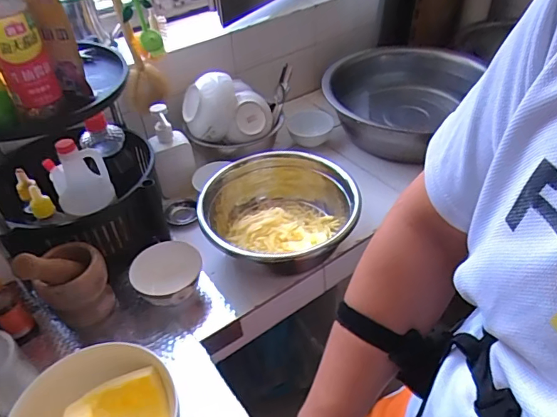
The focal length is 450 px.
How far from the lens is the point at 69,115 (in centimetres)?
63.2

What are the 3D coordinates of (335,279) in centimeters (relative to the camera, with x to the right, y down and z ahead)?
(10.7, 13.2, 84.1)

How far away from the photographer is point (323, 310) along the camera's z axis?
1172 mm

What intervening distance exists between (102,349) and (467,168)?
19.44 inches

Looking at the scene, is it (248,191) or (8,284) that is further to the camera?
(248,191)

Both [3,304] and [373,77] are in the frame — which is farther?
[373,77]

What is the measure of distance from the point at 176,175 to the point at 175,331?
316mm

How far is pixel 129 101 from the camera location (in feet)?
3.033

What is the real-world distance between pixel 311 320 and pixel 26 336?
0.690 meters

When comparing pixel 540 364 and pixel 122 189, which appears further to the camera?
pixel 122 189

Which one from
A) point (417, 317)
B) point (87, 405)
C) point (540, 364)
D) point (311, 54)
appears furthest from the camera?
point (311, 54)

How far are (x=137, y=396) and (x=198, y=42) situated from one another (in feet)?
2.369

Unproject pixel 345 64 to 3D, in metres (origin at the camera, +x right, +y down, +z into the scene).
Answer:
(0.164, -0.356, 1.118)

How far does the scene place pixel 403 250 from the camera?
0.416m

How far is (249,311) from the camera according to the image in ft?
2.410

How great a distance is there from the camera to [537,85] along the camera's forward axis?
0.826 feet

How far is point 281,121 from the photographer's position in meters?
0.999

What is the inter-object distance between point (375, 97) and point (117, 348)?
0.826 meters

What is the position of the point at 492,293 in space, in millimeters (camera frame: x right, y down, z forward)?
(129, 51, 273)

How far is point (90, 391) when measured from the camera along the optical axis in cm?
58.2

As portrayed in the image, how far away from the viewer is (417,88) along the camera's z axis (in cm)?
111.4

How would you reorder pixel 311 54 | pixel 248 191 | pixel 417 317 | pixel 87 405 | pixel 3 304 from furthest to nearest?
pixel 311 54
pixel 248 191
pixel 3 304
pixel 87 405
pixel 417 317

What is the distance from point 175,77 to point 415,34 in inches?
26.12
